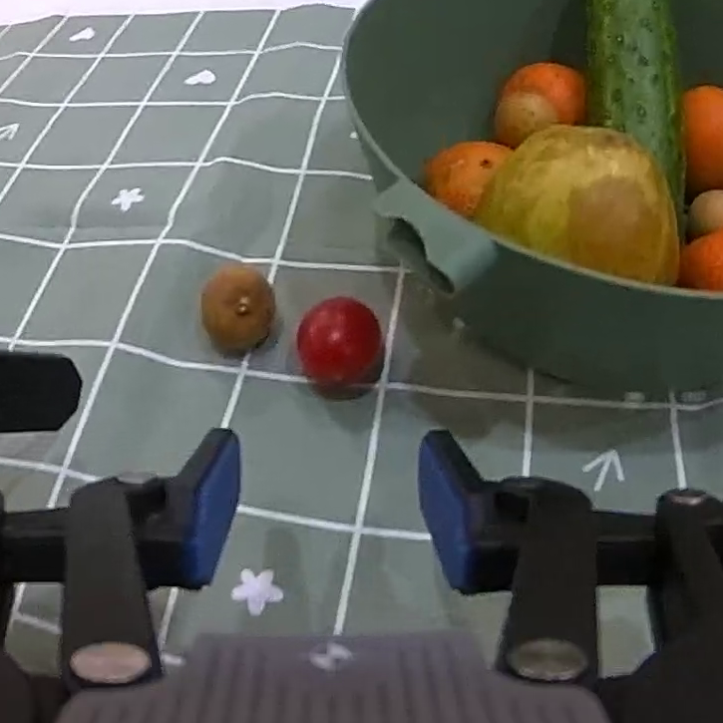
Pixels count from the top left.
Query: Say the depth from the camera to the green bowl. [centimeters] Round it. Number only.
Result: 28
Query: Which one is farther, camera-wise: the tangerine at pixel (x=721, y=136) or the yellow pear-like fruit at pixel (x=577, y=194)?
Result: tangerine
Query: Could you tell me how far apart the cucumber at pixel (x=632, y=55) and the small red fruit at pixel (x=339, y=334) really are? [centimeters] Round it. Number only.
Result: 15
